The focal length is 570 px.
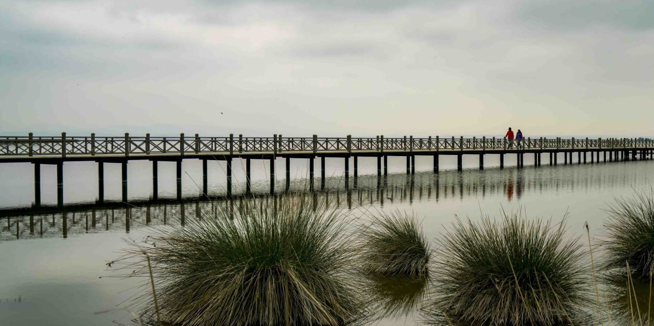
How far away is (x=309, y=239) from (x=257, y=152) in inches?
1078

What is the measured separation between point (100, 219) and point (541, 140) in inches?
1744

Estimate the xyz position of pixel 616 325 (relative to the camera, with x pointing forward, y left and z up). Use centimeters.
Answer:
(707, -359, -201)

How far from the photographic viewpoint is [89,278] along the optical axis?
10156 mm

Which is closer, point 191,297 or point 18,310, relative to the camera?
point 191,297

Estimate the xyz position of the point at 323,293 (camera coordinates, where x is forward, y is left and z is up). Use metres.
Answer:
(6.93, 0.04, -1.59)

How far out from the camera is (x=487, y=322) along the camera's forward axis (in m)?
6.93

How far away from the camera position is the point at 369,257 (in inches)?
378

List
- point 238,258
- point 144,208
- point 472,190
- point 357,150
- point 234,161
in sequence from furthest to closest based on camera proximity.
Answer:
point 234,161 → point 357,150 → point 472,190 → point 144,208 → point 238,258

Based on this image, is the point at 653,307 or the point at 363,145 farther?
the point at 363,145

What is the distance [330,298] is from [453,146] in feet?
132

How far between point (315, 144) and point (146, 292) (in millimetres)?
29228

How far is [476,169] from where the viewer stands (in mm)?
45656

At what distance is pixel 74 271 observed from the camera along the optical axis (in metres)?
10.7

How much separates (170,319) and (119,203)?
18324mm

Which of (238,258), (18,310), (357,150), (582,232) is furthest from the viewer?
(357,150)

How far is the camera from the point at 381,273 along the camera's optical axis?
949cm

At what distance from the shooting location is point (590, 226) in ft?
48.7

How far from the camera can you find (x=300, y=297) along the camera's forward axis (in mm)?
6785

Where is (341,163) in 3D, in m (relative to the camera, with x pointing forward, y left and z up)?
(79.69, -2.05, -0.12)

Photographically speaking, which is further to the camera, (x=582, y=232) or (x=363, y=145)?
(x=363, y=145)

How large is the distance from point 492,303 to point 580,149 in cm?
5614

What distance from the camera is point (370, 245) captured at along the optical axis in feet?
32.0
